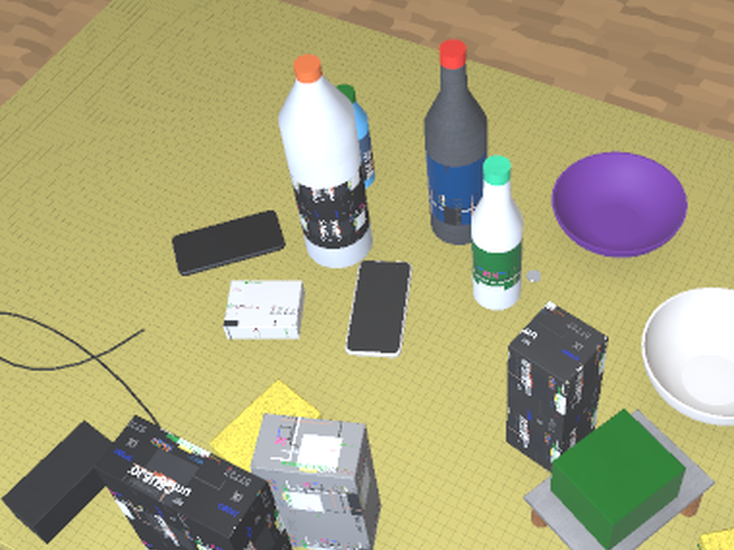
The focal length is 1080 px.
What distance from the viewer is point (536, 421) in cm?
113.4

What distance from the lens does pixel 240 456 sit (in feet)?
3.962

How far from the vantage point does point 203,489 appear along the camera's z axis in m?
0.989

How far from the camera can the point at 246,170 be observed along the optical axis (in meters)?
1.517

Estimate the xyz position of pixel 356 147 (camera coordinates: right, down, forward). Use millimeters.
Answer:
(-13, -149, 1262)

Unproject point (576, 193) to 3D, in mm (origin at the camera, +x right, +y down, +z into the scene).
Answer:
(275, -107, 1411)

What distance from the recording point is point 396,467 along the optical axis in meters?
1.217

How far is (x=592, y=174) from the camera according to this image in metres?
1.417

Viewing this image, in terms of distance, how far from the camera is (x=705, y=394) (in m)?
1.230

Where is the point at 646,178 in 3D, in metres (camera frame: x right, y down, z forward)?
(0.366, -0.127, 1.405)

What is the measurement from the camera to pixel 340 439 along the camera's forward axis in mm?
1037

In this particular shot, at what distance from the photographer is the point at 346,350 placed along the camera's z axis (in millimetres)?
1311
